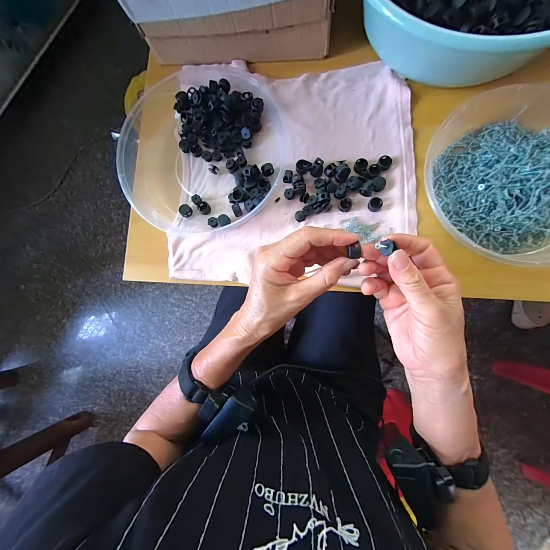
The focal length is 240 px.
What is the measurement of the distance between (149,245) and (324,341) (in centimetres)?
33.7

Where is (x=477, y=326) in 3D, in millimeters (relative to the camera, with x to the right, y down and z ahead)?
(652, 168, 769)

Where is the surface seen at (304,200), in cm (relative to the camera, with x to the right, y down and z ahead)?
(3.9, -10.0, 32.0)

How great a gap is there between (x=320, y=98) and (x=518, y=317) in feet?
2.81

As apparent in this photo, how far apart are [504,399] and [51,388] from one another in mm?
1546

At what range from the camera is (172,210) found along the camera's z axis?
1.152ft

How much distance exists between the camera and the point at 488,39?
0.25 m

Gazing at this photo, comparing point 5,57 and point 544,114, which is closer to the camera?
point 544,114

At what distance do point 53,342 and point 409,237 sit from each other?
48.20 inches

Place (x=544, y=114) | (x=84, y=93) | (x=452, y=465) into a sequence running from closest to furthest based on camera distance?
(x=452, y=465)
(x=544, y=114)
(x=84, y=93)

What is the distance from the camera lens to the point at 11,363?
96.2cm

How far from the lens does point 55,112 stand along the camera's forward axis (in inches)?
40.74

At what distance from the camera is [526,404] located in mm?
714

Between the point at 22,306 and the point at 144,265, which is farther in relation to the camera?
the point at 22,306

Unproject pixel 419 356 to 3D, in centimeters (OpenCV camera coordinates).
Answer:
(12.9, 7.3, 21.4)

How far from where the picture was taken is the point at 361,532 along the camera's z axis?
0.19 metres

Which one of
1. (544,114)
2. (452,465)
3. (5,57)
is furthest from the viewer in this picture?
(5,57)

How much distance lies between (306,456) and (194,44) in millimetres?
542

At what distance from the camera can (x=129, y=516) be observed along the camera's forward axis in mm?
166

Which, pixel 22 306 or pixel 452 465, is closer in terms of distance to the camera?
pixel 452 465

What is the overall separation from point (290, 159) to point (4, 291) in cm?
153.7

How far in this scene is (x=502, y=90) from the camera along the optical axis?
0.898 feet

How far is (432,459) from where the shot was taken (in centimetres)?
23.0
